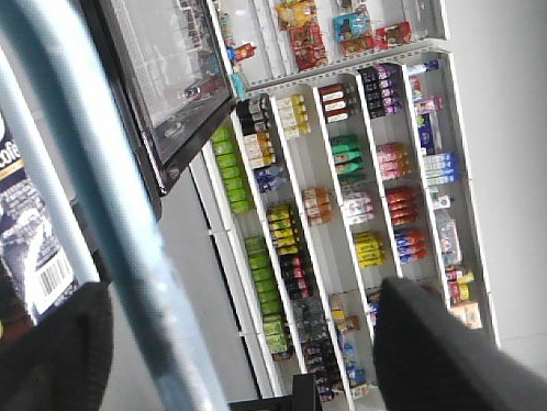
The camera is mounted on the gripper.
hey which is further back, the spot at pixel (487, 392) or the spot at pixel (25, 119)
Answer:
The spot at pixel (25, 119) sits farther back.
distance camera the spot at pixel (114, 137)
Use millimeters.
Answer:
I'd say 107 millimetres.
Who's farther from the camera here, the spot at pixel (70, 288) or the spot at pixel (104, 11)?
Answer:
The spot at pixel (104, 11) is the farther one.
